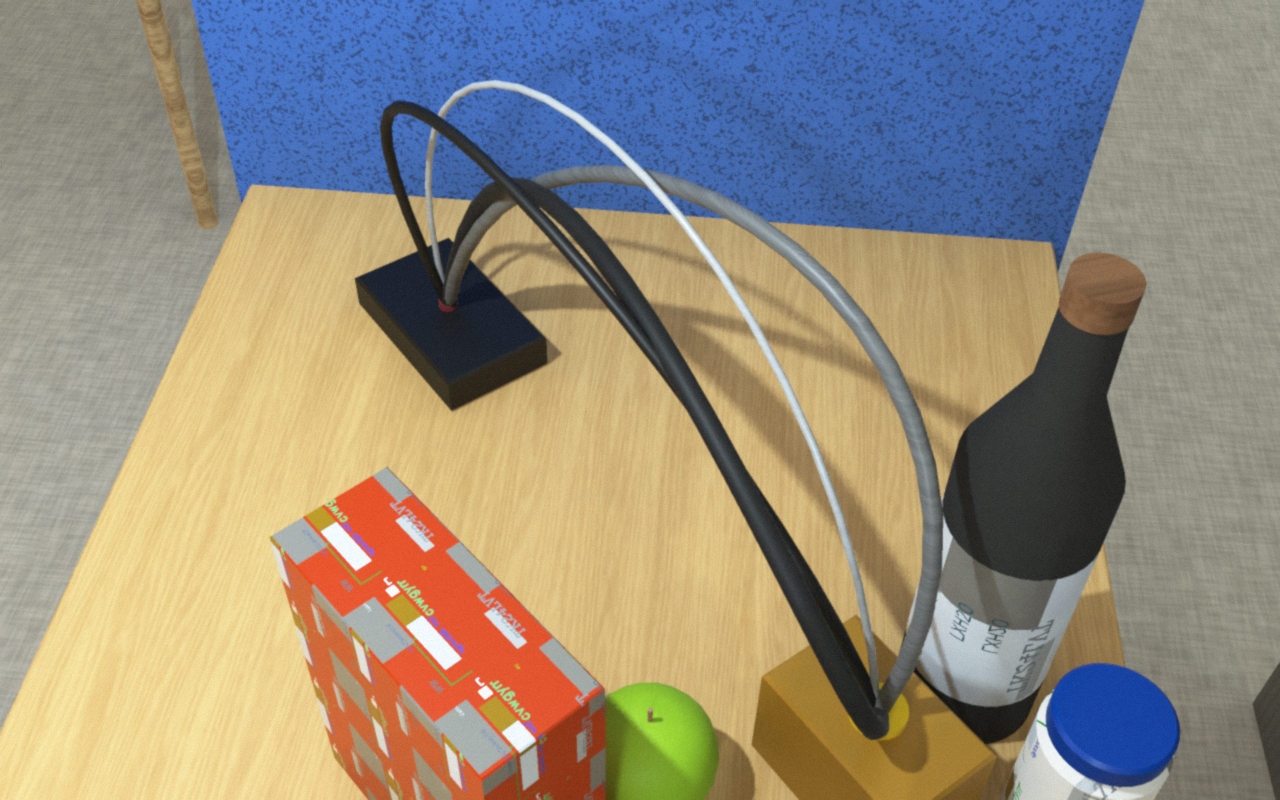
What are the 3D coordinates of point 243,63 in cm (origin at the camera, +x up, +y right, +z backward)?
(23.7, -28.0, -97.2)

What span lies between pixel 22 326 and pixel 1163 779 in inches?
64.34

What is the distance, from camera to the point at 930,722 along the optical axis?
665 millimetres

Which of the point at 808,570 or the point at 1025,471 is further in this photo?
the point at 808,570

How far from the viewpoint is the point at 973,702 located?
707 millimetres

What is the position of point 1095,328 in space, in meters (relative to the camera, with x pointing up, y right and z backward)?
(0.028, 0.180, -0.544)

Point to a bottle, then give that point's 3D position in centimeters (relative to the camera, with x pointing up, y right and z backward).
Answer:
(1031, 509), at (-4.8, 17.0, -60.0)

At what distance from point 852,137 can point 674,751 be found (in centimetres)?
48.7

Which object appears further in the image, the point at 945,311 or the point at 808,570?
the point at 945,311

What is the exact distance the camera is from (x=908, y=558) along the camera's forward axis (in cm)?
82.2

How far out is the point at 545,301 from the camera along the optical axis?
969 mm

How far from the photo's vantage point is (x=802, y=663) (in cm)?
68.7

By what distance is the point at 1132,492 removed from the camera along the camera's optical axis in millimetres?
1674

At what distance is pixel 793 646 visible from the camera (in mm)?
778

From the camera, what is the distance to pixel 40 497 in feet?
5.38

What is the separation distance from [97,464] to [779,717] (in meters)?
1.23

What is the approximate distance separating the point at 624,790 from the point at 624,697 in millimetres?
46

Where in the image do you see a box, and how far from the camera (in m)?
(433,660), 0.545 m

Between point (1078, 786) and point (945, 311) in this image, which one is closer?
point (1078, 786)
